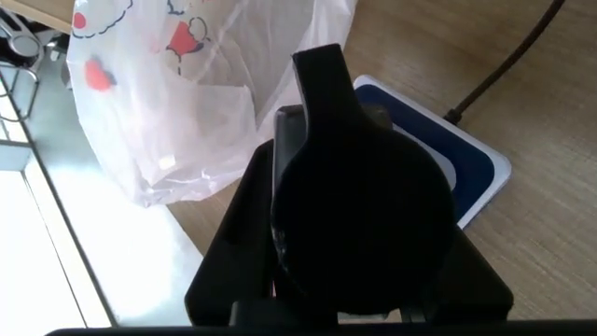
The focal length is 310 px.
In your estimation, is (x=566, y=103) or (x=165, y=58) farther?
(x=165, y=58)

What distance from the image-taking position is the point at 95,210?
1791mm

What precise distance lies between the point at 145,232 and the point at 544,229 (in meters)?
1.685

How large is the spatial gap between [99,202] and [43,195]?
25.16 inches

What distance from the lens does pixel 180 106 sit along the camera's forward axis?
0.995ft

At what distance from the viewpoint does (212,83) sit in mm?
323

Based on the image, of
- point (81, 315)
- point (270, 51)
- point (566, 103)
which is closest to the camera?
point (566, 103)

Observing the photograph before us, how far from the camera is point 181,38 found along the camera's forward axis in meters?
0.319

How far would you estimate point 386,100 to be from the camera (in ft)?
0.617

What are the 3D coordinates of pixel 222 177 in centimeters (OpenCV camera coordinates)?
(-6.9, 1.0, 28.2)

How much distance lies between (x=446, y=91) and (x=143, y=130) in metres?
0.252

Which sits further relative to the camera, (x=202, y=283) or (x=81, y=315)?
(x=81, y=315)

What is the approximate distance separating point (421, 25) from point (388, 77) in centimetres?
3.9

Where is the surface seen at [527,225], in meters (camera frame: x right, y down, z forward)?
(0.127, 0.032, 0.165)

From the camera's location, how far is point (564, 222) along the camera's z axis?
15.8 centimetres

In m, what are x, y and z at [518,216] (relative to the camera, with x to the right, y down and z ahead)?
(0.123, 0.028, 0.168)

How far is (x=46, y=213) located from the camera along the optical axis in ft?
6.614

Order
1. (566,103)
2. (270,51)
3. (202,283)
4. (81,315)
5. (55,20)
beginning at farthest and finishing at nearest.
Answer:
(81,315)
(55,20)
(270,51)
(566,103)
(202,283)

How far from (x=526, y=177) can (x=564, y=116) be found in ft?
0.124

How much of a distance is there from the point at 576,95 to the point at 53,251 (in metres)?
2.537

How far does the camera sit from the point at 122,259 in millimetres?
1618

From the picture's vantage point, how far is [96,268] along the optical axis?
1727 mm

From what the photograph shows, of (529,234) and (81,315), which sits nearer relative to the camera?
(529,234)
